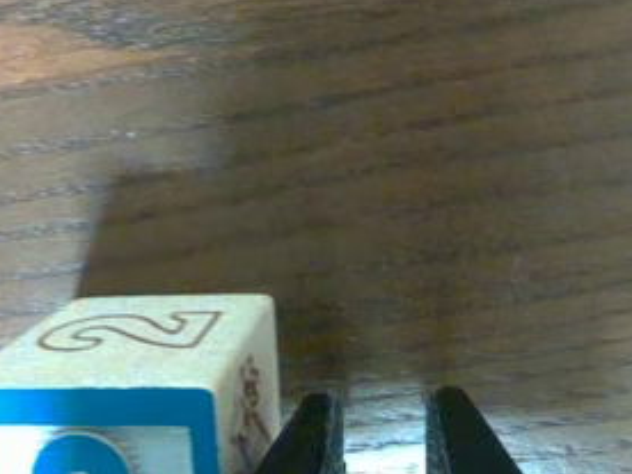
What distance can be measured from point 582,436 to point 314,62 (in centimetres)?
6.3

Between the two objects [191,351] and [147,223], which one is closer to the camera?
[191,351]

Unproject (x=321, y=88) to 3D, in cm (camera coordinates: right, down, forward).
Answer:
(0.1, -2.0, 9.7)

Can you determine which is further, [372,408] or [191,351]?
[372,408]

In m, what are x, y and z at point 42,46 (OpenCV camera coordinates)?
(-0.037, -0.026, 0.101)

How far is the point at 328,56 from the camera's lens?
0.316ft

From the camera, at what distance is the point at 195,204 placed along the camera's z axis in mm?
103

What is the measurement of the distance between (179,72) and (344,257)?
0.109 feet

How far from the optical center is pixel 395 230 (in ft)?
0.328

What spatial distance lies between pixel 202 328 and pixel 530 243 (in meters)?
0.044

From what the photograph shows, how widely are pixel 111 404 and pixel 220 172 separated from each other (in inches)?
1.44

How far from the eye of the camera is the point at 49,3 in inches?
3.94

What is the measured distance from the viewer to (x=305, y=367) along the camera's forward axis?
0.106 meters

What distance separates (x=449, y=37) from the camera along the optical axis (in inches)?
3.68

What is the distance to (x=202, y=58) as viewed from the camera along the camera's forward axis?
3.89 inches

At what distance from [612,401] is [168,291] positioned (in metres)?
0.063

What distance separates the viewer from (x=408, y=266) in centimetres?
10.1

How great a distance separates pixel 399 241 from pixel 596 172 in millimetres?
28

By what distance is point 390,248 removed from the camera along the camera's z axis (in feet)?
0.330

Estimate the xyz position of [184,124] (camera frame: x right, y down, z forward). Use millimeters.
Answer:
(-18, -15, 101)
